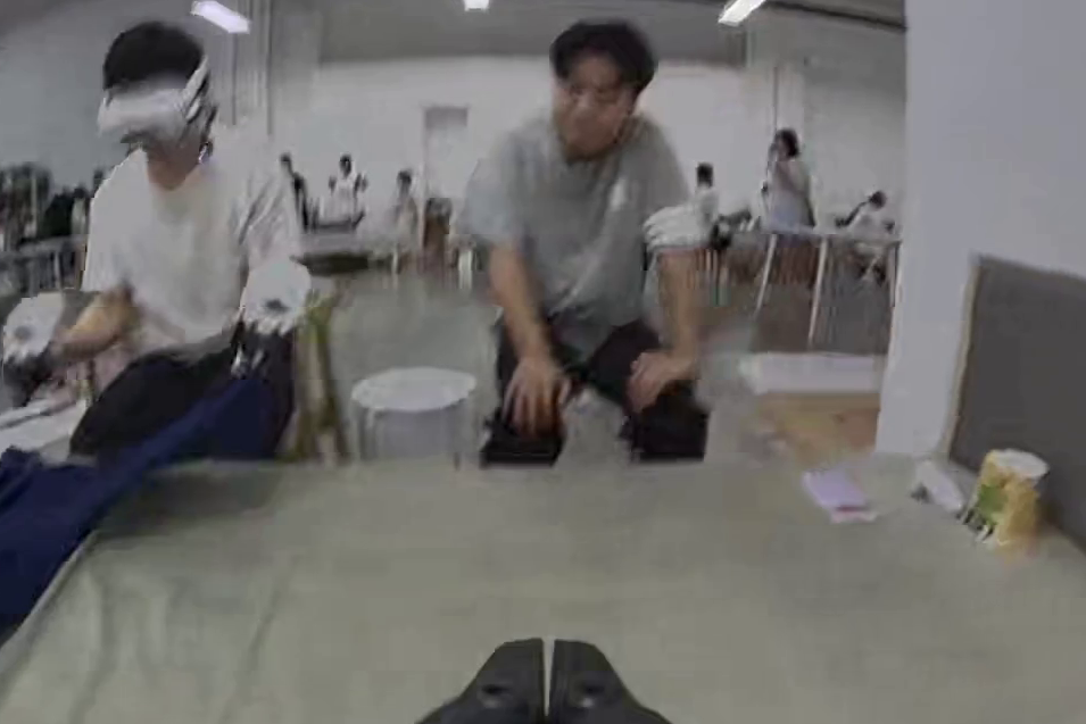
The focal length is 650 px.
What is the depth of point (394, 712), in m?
0.518
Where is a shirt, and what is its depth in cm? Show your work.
Position in the image: (575, 218)
Endpoints: (519, 126), (644, 278)
Span in pixels = √((644 − 519)² + (278 − 126)²) = 197 px
Physical span ≈ 42.4 cm
Depth = focal length × physical span / span in pixels = 650 × 42.4 / 197 = 139.9 cm
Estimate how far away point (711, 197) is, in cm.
662.4
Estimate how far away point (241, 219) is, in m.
1.164
